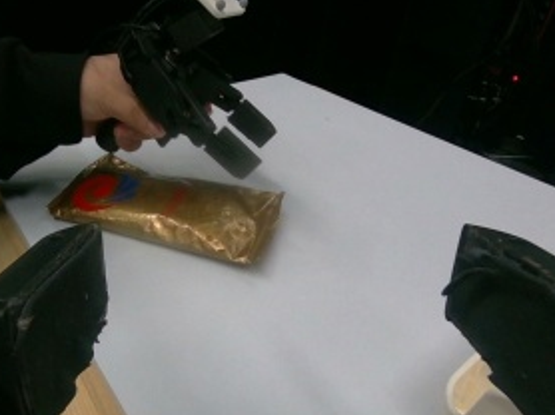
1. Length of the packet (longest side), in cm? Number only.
19.4
